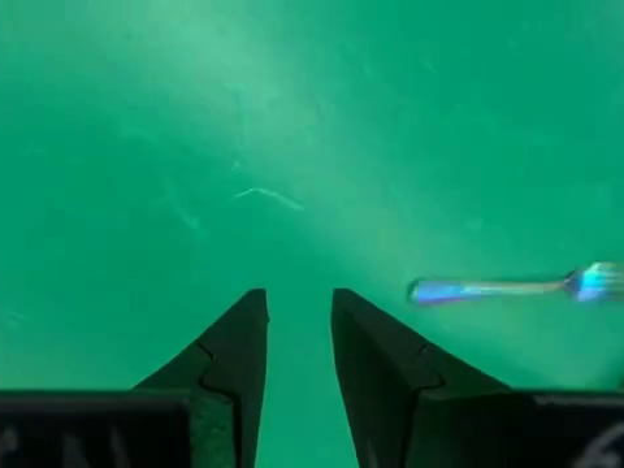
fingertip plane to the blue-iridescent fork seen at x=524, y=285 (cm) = 18.8
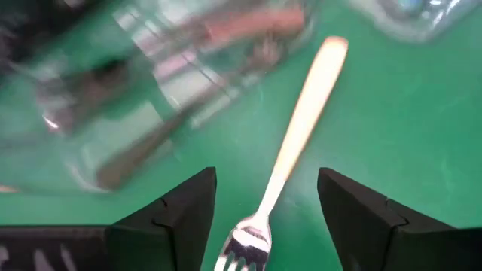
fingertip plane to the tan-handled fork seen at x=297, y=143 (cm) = 5.1
